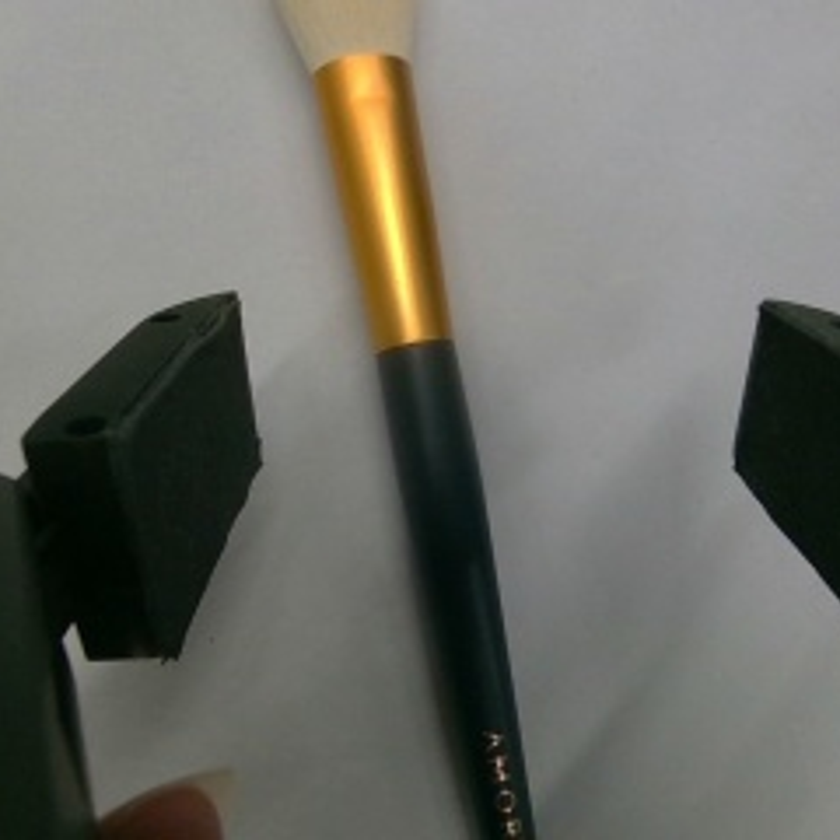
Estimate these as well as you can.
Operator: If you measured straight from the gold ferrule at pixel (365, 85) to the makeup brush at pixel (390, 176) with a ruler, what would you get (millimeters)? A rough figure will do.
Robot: 15
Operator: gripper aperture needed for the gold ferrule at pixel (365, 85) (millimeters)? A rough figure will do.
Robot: 13
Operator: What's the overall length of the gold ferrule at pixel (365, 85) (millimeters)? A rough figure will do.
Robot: 46
